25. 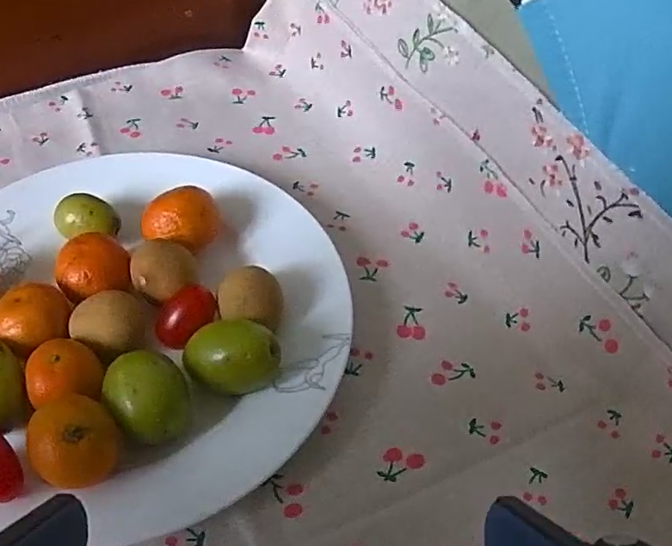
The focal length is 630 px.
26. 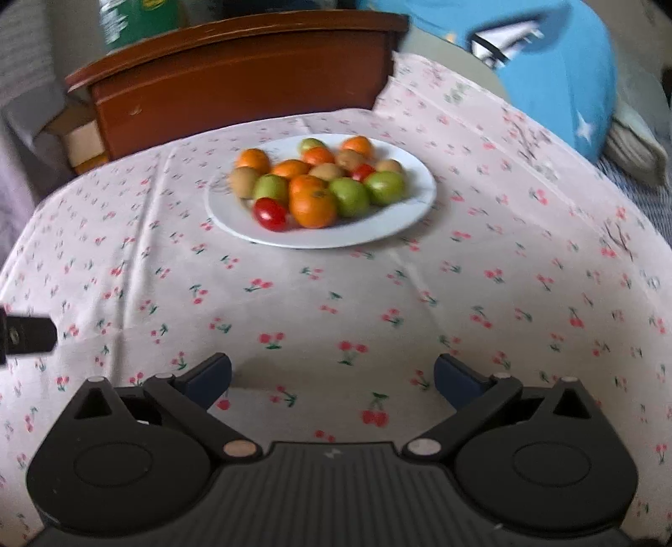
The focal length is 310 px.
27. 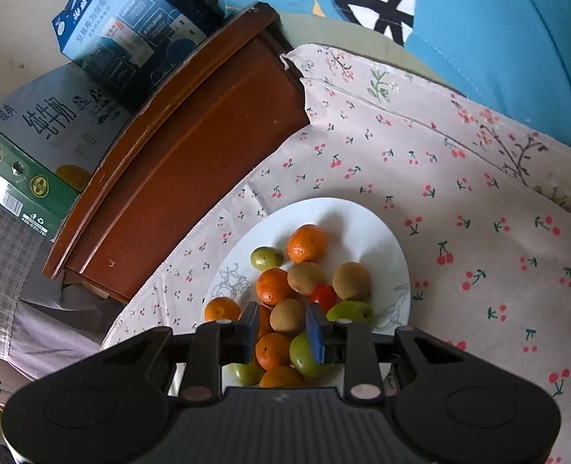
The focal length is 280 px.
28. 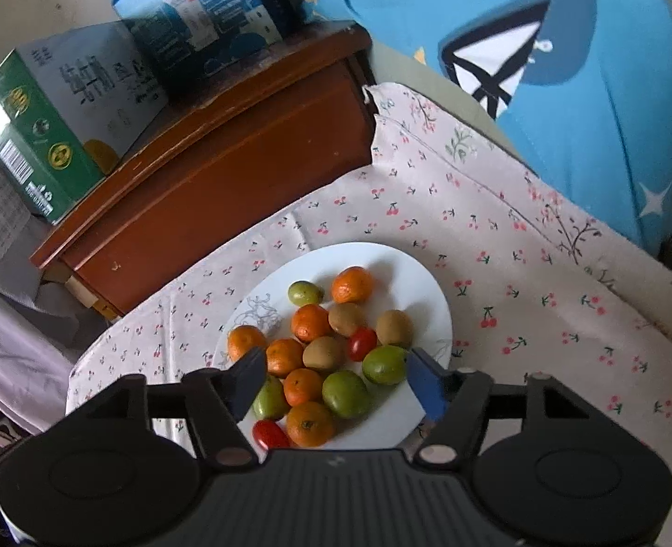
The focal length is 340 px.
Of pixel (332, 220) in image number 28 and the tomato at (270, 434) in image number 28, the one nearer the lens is the tomato at (270, 434) in image number 28.
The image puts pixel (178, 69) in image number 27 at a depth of 27.1cm.
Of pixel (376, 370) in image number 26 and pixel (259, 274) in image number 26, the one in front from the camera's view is pixel (376, 370) in image number 26.
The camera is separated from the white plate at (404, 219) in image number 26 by 21.8cm.
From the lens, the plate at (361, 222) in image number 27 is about 21.6cm away.
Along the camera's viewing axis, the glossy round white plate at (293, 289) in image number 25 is 25.9cm out.
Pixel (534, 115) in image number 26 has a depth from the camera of 19.7cm.
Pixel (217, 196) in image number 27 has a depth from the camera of 37.7cm.
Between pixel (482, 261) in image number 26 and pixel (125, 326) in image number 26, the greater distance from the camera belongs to pixel (482, 261) in image number 26.
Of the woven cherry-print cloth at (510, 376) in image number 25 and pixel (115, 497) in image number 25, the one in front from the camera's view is pixel (115, 497) in image number 25.
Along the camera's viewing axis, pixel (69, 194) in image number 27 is 28.0cm out.
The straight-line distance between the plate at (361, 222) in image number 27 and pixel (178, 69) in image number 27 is 25.9cm.
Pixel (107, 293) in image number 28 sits 40.5cm from the camera.
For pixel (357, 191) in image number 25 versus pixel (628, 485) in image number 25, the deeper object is pixel (357, 191) in image number 25.
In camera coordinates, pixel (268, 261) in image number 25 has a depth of 27.1cm.
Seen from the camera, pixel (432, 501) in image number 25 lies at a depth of 20.5cm.
